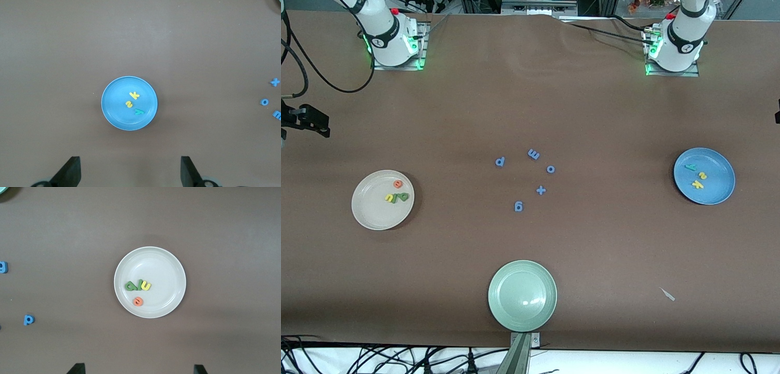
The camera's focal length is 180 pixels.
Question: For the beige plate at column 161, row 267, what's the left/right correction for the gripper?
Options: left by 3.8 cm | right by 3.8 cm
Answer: right by 3.8 cm

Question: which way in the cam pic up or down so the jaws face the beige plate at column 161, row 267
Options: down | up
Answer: up

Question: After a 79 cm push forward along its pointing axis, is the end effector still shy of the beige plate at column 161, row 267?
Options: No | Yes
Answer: No

